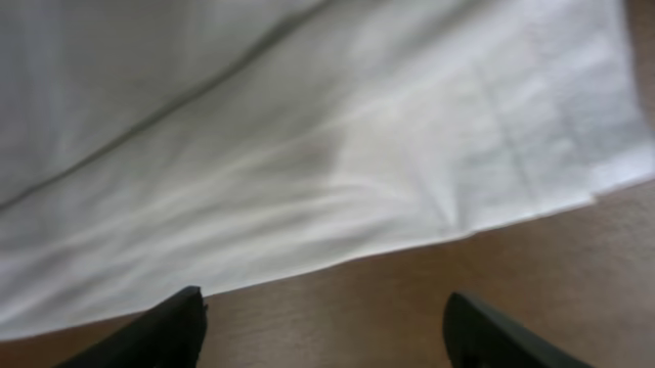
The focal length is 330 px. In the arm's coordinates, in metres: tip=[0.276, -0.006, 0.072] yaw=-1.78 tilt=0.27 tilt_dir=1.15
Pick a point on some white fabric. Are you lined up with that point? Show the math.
White fabric: at (428, 122)
Going straight down, the gripper lands at: (368, 194)
Error right in the image ≈ 0.025 m
Error up in the image ≈ 0.038 m
Image right, in the arm's axes = (cos(yaw), sin(yaw)) = (cos(-1.78), sin(-1.78)) = (-0.208, -0.978)
Image up, in the arm's axes = (-sin(yaw), cos(yaw)) = (0.978, -0.208)
Move = error right × image right + error up × image up = 0.025 × (-0.208, -0.978) + 0.038 × (0.978, -0.208) = (0.032, -0.032) m
New position = tip + move = (0.276, -0.006) + (0.032, -0.032) = (0.308, -0.038) m
Distance to move = √(0.032² + (-0.032)²) = 0.045 m
Lined up (within 0.02 m)? 0.045 ≥ 0.02, so no
